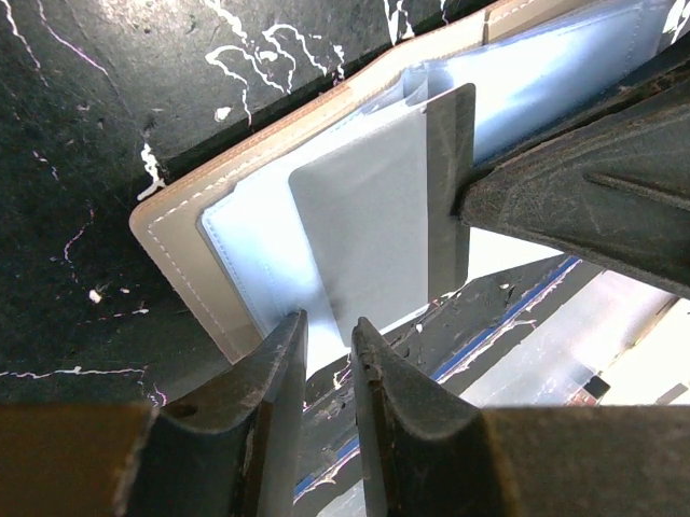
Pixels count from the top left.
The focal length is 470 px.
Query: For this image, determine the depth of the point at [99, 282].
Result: about 10cm
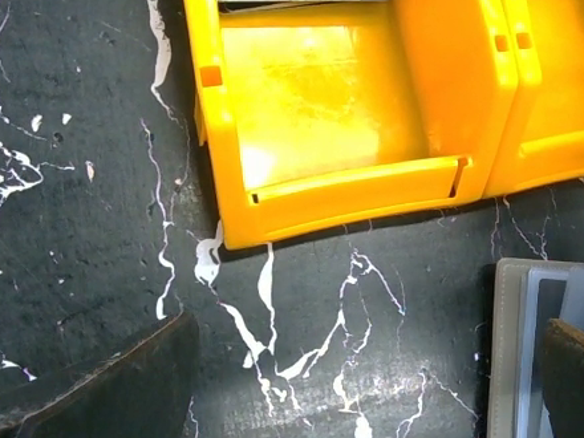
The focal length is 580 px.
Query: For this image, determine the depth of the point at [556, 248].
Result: about 30cm
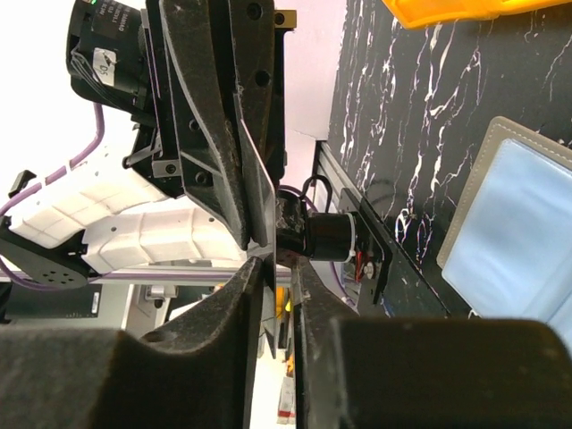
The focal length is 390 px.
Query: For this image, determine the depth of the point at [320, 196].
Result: about 73cm
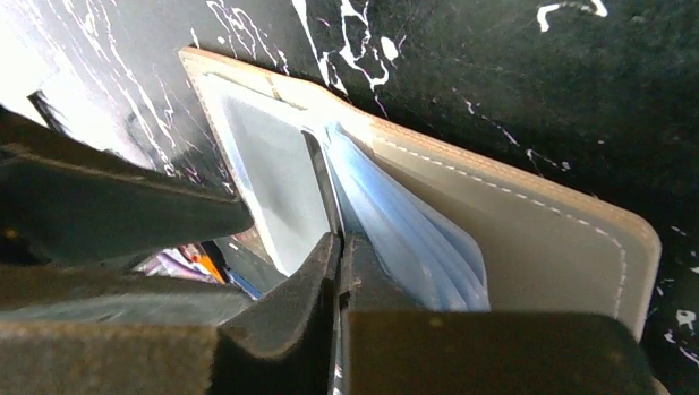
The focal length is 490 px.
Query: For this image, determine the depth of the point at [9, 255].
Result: about 16cm
